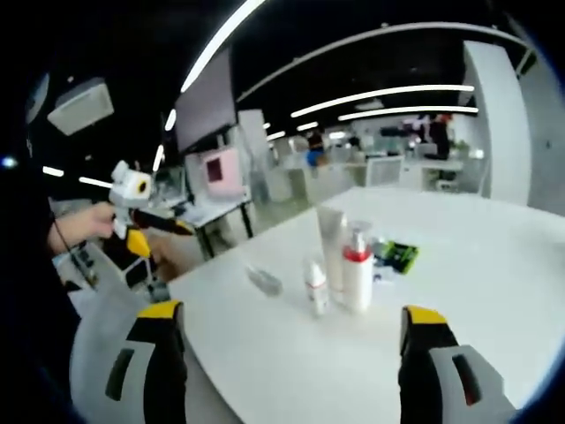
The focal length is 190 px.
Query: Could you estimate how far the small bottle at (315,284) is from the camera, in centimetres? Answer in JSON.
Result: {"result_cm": 27.8}
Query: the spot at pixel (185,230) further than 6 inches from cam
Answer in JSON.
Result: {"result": true}
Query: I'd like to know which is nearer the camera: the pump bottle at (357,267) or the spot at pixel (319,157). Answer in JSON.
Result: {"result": "pump bottle at (357,267)"}
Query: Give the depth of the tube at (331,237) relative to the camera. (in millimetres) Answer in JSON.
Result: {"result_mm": 293}
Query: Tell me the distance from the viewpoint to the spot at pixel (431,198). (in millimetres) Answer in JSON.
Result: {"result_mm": 755}
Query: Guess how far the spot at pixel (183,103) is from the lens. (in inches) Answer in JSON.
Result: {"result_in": 29.4}
